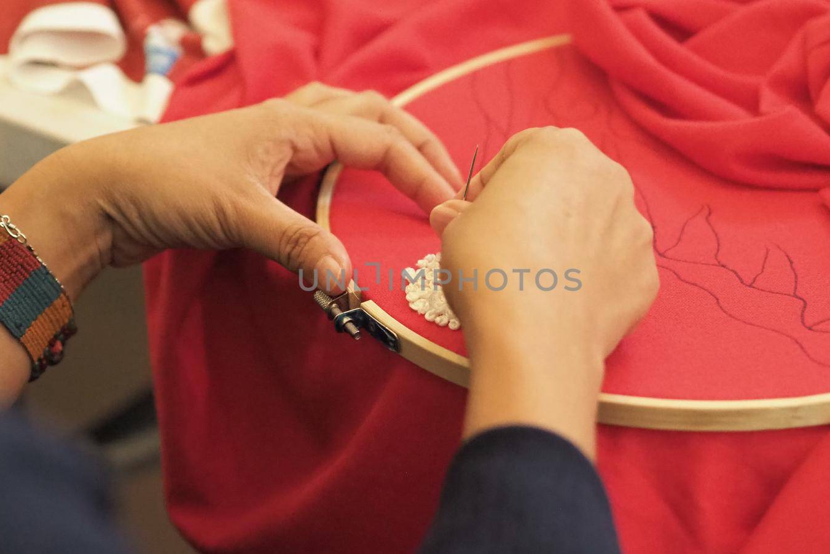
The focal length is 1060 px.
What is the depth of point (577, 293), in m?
0.390
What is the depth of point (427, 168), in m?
0.510
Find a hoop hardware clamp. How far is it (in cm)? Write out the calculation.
Position in the image: (354, 319)
Edge pixels: (315, 293), (400, 347)
Size in pixels = √((400 − 315)² + (347 − 293)²) = 101 px
Actual size ≈ 4.3 cm
Depth = focal length × actual size ÷ size in pixels = 1060 × 4.3 ÷ 101 = 45.1 cm
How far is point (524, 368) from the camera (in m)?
0.367
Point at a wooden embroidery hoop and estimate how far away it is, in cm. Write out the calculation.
Position in the image: (606, 401)
Edge pixels: (335, 165), (822, 424)
Size in pixels = √((822 − 335)² + (424 − 165)²) = 552 px
Actual size ≈ 21.3 cm
Depth = focal length × actual size ÷ size in pixels = 1060 × 21.3 ÷ 552 = 40.9 cm
